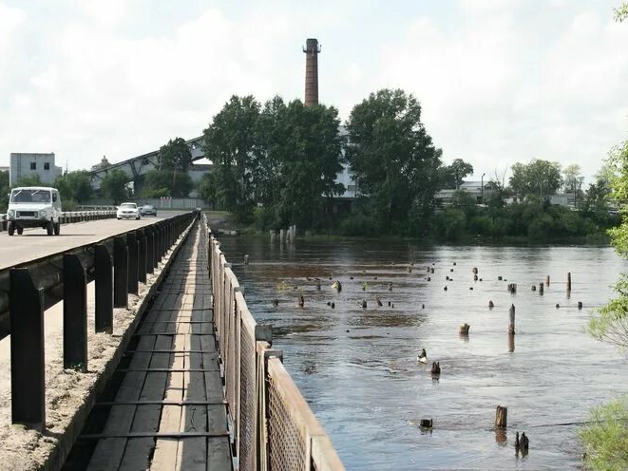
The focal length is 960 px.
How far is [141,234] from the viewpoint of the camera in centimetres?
2021

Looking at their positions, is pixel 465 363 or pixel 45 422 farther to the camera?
pixel 465 363

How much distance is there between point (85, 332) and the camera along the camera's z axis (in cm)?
965

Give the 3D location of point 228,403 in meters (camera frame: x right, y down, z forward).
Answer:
(-0.90, 1.76, 10.09)

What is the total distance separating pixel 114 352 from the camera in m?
11.0

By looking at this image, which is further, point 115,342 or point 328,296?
point 328,296

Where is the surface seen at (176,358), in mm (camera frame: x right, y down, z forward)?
(-1868, 1669, 13061)

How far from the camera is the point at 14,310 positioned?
22.8 ft

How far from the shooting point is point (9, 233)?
42052 millimetres

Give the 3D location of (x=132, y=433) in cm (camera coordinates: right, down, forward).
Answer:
(-164, 179, 871)

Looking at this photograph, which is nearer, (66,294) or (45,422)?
(45,422)

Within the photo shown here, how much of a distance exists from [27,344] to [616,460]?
75.6 feet

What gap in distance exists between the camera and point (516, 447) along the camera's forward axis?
26963mm

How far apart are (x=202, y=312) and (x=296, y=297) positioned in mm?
43747

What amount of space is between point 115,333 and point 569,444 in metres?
18.9

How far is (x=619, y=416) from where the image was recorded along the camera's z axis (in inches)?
1155

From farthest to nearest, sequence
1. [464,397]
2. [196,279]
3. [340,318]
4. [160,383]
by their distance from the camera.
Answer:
1. [340,318]
2. [464,397]
3. [196,279]
4. [160,383]

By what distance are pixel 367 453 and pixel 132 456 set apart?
19.1 metres

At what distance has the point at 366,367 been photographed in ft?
125

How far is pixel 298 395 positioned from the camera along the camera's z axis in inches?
158

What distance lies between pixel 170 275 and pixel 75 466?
20337 millimetres

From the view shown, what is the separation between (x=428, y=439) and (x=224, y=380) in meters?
16.8

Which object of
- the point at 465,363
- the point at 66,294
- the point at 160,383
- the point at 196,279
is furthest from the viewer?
the point at 465,363
